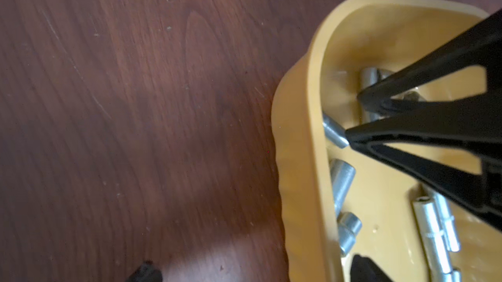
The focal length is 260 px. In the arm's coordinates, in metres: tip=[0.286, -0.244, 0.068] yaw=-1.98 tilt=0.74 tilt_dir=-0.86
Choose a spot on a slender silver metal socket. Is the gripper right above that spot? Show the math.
Slender silver metal socket: at (333, 128)
Where the gripper would land: (224, 230)
Gap right in the picture ≈ 0.068 m
Gap up in the picture ≈ 0.055 m
Picture right, in the arm's axes = (cos(yaw), sin(yaw)) = (cos(-1.98), sin(-1.98)) = (-0.398, -0.917)
Picture up, in the arm's axes = (-sin(yaw), cos(yaw)) = (0.917, -0.398)
Move = gap right * picture right + gap up * picture up = 0.068 * (-0.398, -0.917) + 0.055 * (0.917, -0.398) = (0.023, -0.084) m
Goal = tip + move = (0.286, -0.244) + (0.023, -0.084) = (0.309, -0.328) m
Distance to move = sqrt(0.023^2 + (-0.084)^2) = 0.087 m
Lined up (within 0.02 m)? 0.087 >= 0.02, so no
